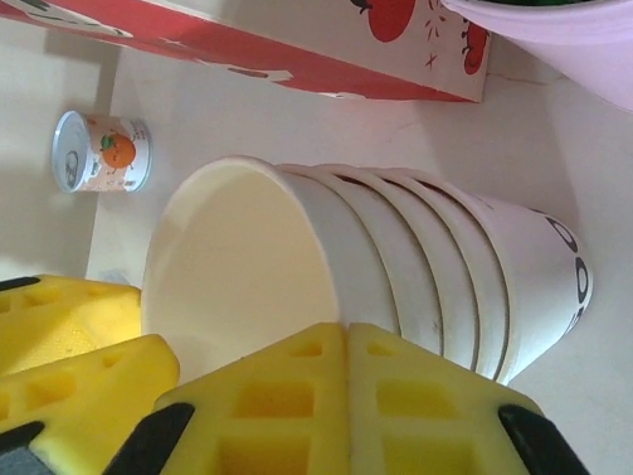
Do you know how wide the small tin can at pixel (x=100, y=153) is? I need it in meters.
~0.095 m
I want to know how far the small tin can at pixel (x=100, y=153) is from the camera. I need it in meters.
~0.436 m
